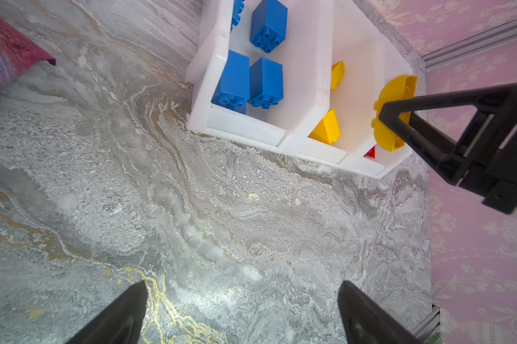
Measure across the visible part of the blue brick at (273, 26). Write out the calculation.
Real size: about 4.2 cm
Endpoints: (251, 24), (286, 28)
Size in the image = sqrt((286 - 251)^2 + (28 - 24)^2) = 35 px
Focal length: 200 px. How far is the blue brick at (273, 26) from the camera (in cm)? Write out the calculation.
Depth = focal length * real size / size in the image = 200 * 4.2 / 35 = 24.0 cm
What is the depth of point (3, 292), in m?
0.137
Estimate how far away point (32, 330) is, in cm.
14.4
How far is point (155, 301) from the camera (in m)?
0.189
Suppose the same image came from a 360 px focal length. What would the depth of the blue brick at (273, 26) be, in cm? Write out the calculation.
Depth = focal length * real size / size in the image = 360 * 4.2 / 35 = 43.2 cm
